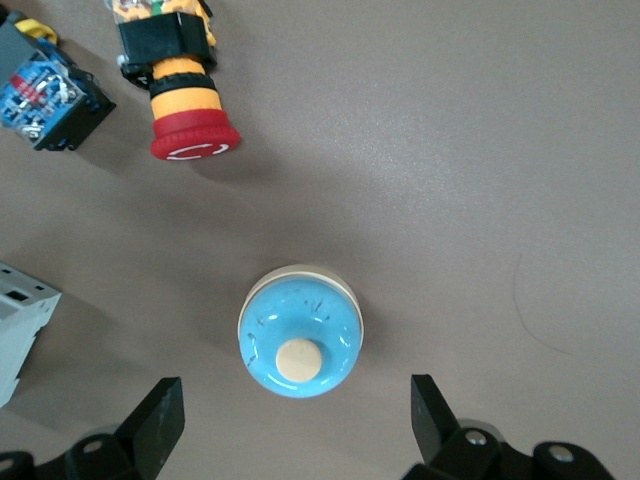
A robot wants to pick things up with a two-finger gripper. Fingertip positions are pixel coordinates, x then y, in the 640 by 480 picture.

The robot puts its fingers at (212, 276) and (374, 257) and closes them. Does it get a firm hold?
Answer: No

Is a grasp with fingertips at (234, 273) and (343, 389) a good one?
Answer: Yes

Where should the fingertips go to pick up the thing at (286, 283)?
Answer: [[216, 317], [379, 330]]

